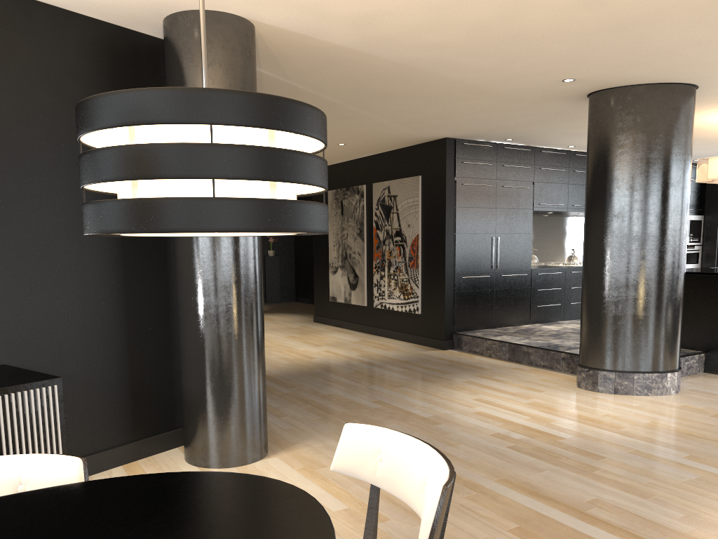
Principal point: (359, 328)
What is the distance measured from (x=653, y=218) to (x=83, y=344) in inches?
186

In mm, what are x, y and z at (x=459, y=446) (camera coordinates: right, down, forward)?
(697, 816, 4290)

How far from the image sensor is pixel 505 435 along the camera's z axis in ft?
14.9

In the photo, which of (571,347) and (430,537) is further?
(571,347)

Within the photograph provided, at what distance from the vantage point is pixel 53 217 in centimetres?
354

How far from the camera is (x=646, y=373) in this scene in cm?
562

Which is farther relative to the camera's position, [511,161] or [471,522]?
[511,161]

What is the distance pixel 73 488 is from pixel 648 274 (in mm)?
5204

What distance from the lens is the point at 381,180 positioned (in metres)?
9.16

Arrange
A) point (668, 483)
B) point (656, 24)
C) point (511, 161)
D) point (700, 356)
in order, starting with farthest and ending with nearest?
point (511, 161), point (700, 356), point (656, 24), point (668, 483)

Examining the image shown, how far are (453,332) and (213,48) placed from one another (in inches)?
212

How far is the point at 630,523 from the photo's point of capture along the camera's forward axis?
122 inches

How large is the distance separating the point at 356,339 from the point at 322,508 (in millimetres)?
7761

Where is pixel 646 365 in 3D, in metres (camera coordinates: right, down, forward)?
(2.61, 0.33, 5.62)

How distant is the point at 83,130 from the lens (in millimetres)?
1213

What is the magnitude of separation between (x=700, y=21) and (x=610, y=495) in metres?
2.94

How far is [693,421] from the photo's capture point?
483 cm

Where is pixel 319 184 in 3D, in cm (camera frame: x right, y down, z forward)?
(-8, -31, 132)

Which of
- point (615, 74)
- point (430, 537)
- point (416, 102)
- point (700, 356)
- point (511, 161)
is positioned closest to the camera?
point (430, 537)

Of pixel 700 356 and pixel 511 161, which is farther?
pixel 511 161

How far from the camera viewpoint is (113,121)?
3.77ft

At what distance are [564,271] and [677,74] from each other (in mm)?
4400

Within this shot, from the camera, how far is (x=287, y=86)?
5.28 meters
